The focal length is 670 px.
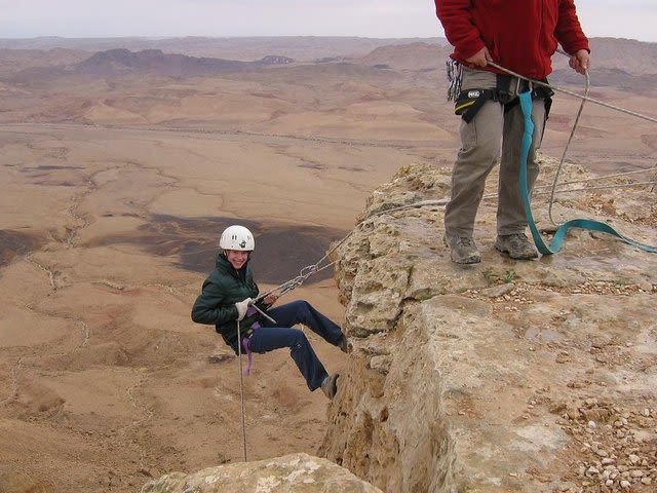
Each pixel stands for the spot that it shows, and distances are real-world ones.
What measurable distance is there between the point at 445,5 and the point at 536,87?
2.39ft

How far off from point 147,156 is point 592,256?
23.6 m

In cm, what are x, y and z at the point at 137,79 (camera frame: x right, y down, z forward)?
(-1599, -1393, 5631)

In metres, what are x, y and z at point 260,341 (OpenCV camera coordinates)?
(-0.46, 0.63, 4.50)

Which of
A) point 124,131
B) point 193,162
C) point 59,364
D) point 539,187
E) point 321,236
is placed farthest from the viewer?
point 124,131

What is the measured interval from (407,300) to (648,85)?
56.2m

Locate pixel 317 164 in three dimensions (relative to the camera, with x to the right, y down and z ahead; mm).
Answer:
(-402, -3040, 25125)

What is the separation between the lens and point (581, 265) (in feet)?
13.3

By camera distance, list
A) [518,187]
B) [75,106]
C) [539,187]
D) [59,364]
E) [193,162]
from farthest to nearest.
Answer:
[75,106]
[193,162]
[59,364]
[539,187]
[518,187]

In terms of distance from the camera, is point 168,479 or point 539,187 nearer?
point 168,479

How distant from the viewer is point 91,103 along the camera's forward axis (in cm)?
4153

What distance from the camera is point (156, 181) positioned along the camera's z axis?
21.7m

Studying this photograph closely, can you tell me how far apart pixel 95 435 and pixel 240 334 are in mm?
3258

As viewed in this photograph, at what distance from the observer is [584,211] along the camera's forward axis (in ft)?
17.7

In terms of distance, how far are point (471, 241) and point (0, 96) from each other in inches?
2020

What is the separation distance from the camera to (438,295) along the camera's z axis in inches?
146

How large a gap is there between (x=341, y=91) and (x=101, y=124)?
19.3m

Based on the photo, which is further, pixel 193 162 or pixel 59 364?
pixel 193 162

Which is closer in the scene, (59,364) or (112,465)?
(112,465)

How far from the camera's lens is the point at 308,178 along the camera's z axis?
885 inches

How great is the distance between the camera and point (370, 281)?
4168mm

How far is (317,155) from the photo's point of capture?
27.0 metres

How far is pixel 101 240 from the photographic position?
15.3 m
